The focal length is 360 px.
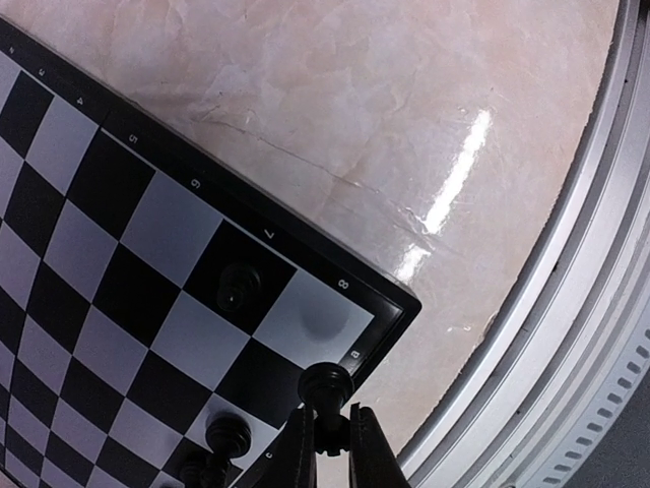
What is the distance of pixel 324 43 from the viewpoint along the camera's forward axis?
128 mm

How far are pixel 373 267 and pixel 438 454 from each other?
113 millimetres

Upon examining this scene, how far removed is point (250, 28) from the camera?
0.415 feet

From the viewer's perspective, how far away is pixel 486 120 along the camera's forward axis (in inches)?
5.26

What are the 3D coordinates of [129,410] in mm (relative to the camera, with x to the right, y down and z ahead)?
(-90, 75, 135)

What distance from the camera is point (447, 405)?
6.06 inches

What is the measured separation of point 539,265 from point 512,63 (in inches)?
3.61

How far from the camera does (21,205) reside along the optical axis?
0.392 feet

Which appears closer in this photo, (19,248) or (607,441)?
(19,248)

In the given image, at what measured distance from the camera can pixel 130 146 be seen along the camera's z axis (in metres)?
0.118

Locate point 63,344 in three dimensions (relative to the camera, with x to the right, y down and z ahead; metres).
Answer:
(-0.120, 0.046, 0.129)

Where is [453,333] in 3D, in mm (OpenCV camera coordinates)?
(56, 39, 148)

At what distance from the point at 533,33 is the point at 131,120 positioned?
0.582 feet

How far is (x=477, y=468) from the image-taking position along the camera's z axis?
16.1cm

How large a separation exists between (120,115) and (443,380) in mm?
177

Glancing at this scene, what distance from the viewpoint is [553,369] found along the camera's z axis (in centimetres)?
15.1

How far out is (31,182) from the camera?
4.65 inches

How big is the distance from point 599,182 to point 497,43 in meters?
0.083

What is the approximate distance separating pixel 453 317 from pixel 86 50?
8.20 inches

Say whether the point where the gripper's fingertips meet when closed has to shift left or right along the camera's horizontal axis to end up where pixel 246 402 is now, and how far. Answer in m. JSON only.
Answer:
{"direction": "left", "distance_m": 0.034}

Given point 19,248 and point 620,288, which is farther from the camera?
point 620,288

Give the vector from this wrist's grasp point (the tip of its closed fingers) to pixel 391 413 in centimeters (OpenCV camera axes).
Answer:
(2.9, 2.8, 5.9)

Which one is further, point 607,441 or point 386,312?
point 607,441

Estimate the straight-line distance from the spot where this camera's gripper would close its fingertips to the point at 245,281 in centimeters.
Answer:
5.4

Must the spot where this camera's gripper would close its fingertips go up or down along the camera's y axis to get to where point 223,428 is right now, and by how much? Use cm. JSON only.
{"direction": "down", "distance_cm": 2.5}
